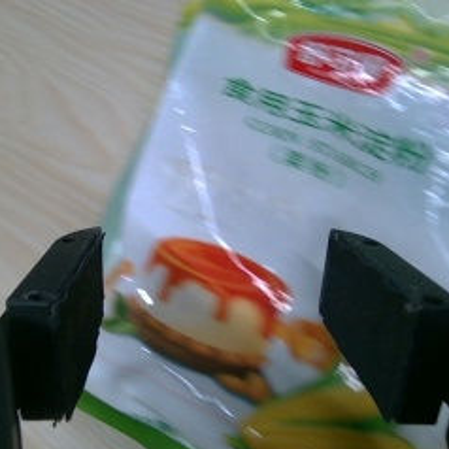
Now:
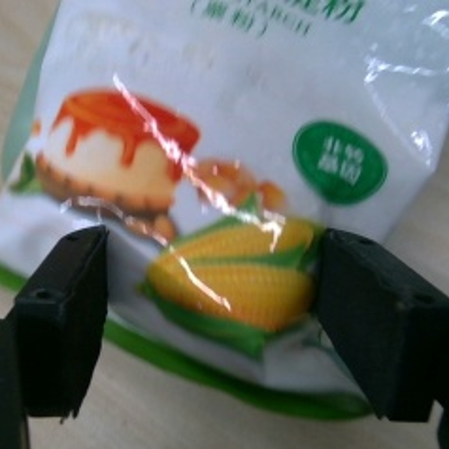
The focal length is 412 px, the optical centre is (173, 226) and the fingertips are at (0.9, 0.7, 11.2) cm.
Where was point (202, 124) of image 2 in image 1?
[288, 276]
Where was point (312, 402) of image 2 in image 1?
out of view
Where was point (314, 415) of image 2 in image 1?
out of view
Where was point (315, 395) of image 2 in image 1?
out of view
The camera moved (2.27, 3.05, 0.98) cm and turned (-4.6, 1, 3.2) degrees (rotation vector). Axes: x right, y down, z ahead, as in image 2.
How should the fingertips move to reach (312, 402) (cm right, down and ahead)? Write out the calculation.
Same point in image 1: out of view, so can't triangulate
Depth: about 11.9 cm
Right of the camera = (x - centre x) * depth / focal length = (312 - 173) * 11.9 / 412 = 4.0 cm
Down from the camera = (y - centre y) * depth / focal length = (402 - 226) * 11.9 / 412 = 5.1 cm
Offset = (right, down, depth) - fingertips = (4.0, 5.1, 11.9) - (0.9, 0.7, 11.2) = (3.1, 4.4, 0.7) cm
Between the fingers? no
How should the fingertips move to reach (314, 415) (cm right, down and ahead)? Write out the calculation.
Same point in image 1: out of view, so can't triangulate
Depth: about 11.9 cm
Right of the camera = (x - centre x) * depth / focal length = (314 - 173) * 11.9 / 412 = 4.1 cm
Down from the camera = (y - centre y) * depth / focal length = (415 - 226) * 11.9 / 412 = 5.5 cm
Offset = (right, down, depth) - fingertips = (4.1, 5.5, 11.9) - (0.9, 0.7, 11.2) = (3.2, 4.8, 0.7) cm
Between the fingers? no
